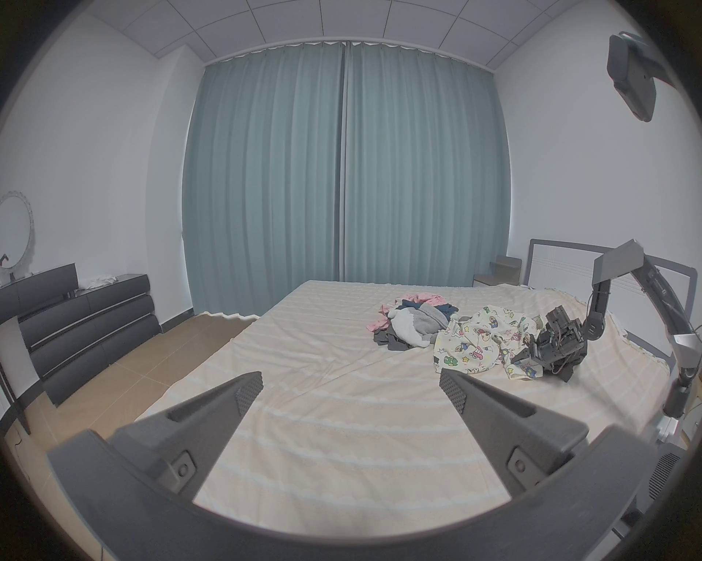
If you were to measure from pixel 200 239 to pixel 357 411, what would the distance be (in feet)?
6.497

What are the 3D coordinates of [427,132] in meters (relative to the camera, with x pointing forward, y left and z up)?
(1.354, -0.694, 1.326)

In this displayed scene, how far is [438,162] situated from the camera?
1424mm

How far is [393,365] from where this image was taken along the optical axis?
1.705 ft

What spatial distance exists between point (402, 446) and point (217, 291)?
2.013m

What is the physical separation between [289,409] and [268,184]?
1664mm

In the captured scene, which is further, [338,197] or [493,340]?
[338,197]

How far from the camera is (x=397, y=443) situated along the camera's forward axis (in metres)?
0.275

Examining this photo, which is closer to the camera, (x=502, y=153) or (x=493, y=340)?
(x=493, y=340)

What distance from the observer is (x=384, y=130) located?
1356 millimetres

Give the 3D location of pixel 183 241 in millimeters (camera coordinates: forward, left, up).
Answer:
(1512, 1675, 384)

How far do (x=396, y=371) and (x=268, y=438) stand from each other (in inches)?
14.06

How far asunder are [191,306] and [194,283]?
0.302m

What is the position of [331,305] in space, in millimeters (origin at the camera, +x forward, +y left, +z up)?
(1007, 98, -135)

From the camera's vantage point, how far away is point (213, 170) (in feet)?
4.525

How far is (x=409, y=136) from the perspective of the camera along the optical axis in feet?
4.497

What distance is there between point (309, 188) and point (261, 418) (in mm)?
1571

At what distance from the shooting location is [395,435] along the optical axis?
29.5cm

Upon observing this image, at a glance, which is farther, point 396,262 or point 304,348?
point 396,262

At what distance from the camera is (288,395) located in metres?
0.392

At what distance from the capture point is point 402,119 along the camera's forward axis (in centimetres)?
133.0
